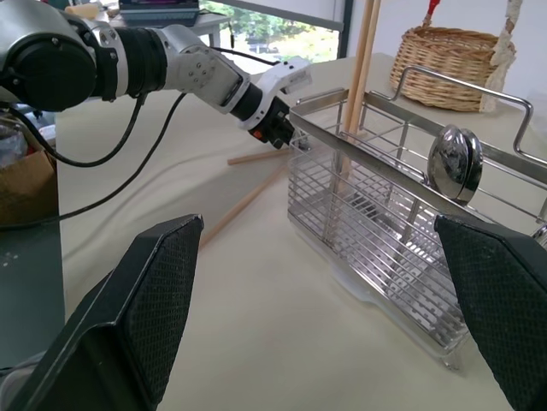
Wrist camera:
Prompt: Tell me if the point at (485, 259) is beyond 4 cm from the camera. (Y/N)
Response: Y.

Prompt: Is the point at (253, 223) or the point at (402, 285) the nearer one?
Response: The point at (402, 285).

Prompt: please estimate depth for the point at (497, 51)
Give it in centimeters.
Response: About 57.1 cm.

